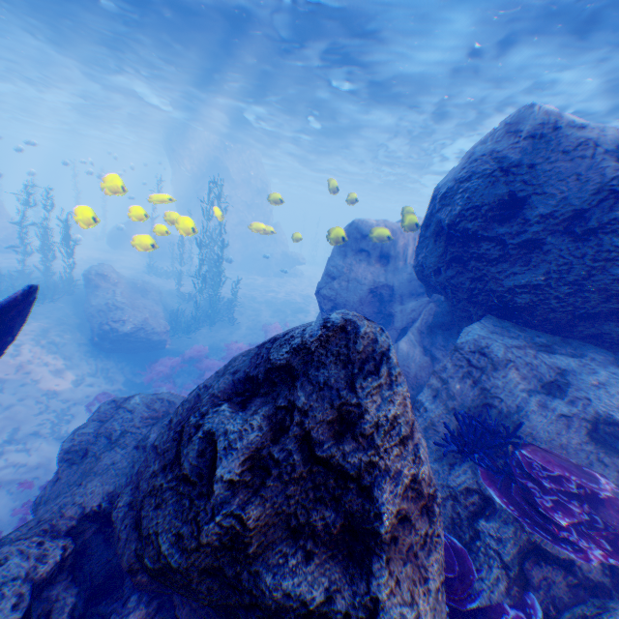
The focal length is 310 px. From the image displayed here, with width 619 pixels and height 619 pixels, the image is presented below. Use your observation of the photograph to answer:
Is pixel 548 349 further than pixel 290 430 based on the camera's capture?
Yes

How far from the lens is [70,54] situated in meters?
17.3

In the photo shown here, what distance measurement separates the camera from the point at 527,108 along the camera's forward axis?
529 cm

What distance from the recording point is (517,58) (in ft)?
35.6

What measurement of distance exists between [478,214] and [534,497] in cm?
438

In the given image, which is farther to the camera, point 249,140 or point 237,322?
point 249,140

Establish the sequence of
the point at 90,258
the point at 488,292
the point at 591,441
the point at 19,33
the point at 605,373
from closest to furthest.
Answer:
1. the point at 591,441
2. the point at 605,373
3. the point at 488,292
4. the point at 19,33
5. the point at 90,258

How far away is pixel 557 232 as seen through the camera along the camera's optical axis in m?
4.75

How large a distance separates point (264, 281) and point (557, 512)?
28.4 meters

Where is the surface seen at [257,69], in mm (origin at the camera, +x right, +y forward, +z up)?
(-2514, 15039, 11679)

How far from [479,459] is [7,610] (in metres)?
4.92

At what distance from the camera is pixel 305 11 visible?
1039 cm

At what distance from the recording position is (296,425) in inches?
90.0

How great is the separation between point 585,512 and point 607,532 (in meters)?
0.21

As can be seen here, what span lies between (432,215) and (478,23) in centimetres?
776

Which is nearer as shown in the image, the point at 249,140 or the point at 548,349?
the point at 548,349

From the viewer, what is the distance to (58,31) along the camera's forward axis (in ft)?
48.7

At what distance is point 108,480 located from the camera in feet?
12.9

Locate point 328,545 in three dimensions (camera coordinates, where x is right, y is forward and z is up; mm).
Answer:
(134, 2197, -1679)

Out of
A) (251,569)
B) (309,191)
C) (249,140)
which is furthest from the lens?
(309,191)

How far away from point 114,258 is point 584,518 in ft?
110

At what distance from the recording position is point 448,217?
609 cm

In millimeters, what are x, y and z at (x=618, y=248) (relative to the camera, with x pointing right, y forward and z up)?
(4200, 4207, 835)
